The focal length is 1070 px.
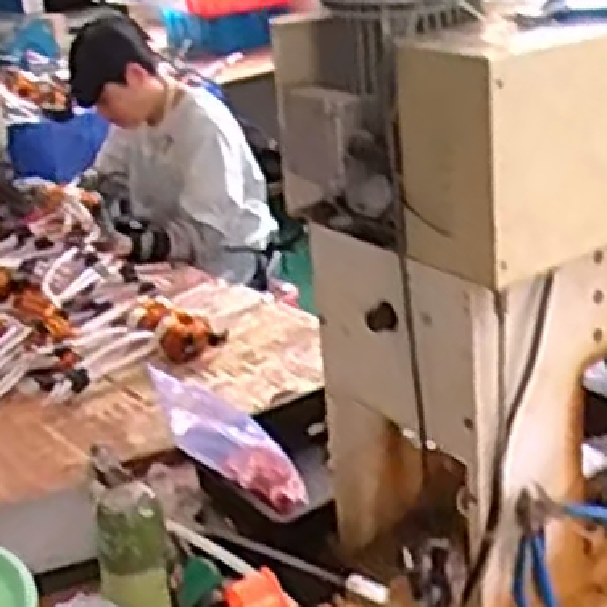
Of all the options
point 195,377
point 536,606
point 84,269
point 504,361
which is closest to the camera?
point 504,361

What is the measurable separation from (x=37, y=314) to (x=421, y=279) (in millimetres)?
1041

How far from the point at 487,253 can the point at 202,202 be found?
1.432m

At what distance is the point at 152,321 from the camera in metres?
1.784

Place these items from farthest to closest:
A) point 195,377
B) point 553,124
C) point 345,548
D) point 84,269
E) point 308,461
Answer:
point 84,269 > point 195,377 > point 308,461 > point 345,548 > point 553,124

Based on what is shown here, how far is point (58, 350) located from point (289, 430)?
0.482 metres

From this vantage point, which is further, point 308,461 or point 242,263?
point 242,263

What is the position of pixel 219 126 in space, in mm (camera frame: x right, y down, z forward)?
(-178, -376, 2268)

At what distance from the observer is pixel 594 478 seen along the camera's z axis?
1.192 m

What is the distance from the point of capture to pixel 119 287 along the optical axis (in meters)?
2.008

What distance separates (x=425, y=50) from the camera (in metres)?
0.872

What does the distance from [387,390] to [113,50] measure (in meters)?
1.385

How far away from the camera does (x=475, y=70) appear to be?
2.746 ft

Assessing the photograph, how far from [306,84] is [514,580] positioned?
534mm

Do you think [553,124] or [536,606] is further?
[536,606]

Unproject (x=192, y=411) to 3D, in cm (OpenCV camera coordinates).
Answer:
(-13.7, 13.3, 135.5)

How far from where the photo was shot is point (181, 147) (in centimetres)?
224.9

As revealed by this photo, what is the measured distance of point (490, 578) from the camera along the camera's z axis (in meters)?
1.052

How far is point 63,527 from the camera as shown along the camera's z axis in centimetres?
132.5

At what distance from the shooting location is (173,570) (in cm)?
101.2

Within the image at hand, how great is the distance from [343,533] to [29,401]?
2.132 feet

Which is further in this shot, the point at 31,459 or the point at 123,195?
the point at 123,195

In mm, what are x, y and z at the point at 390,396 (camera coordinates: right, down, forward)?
(98, 104, 1204)
